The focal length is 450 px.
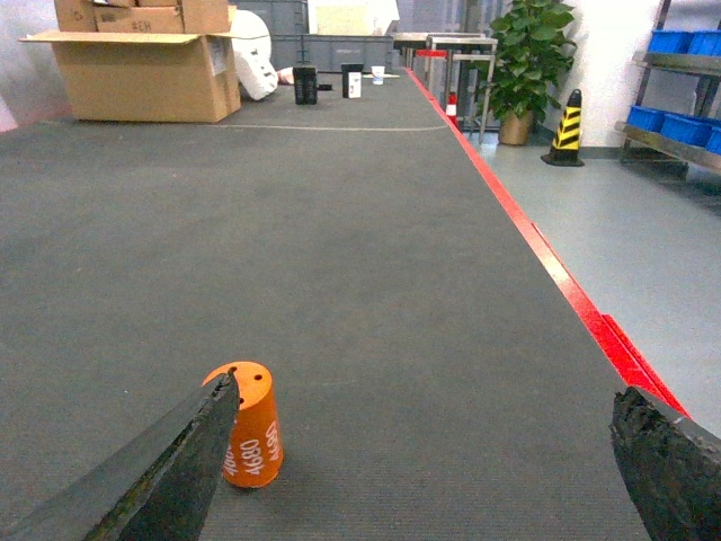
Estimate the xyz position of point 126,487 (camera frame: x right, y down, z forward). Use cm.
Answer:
(-3.6, 3.1, 6.8)

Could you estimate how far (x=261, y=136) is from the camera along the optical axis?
126.6cm

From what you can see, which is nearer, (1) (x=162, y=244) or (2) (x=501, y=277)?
(2) (x=501, y=277)

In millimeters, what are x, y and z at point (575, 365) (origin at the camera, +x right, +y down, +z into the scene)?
(200, 81, 434)

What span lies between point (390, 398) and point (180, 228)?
1.585 ft

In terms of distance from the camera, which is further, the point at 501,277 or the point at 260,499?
the point at 501,277

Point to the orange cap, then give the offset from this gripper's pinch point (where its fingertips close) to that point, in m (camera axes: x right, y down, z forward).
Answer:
(250, 427), offset (-0.083, 0.069, 0.181)

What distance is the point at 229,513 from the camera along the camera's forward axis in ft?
0.980

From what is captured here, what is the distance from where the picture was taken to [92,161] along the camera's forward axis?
1.028 meters

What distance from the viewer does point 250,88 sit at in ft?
5.796

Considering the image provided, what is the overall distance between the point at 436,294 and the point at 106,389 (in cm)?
35.6

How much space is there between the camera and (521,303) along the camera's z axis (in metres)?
0.530

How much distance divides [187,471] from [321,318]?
413mm

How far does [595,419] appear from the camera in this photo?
1.226 ft

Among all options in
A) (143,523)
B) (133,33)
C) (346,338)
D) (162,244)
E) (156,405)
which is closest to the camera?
(143,523)

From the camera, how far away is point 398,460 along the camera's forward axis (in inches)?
13.24

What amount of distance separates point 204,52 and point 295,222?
89.7cm

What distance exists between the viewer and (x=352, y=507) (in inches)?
11.96
